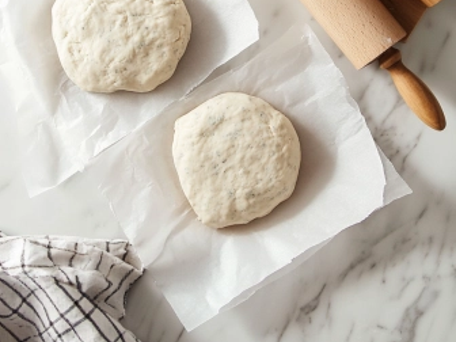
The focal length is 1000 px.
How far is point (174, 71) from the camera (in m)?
0.882
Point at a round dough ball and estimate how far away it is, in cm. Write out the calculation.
Pixel: (120, 27)
Edge pixels: (57, 49), (183, 6)
Size in pixels = √((183 − 57)² + (49 − 6)²) = 133 px
Physical size ≈ 11.6 cm
Depth = focal length × physical size / size in pixels = 1000 × 11.6 / 133 = 87.2 cm
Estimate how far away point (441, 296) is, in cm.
88.1
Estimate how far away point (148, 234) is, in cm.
87.2
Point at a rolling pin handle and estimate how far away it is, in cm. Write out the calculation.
Pixel: (413, 90)
Edge pixels: (384, 53), (443, 129)
Size in pixels = √((443 − 384)² + (129 − 53)²) = 96 px
Physical size ≈ 7.9 cm
Depth = focal length × physical size / size in pixels = 1000 × 7.9 / 96 = 82.3 cm
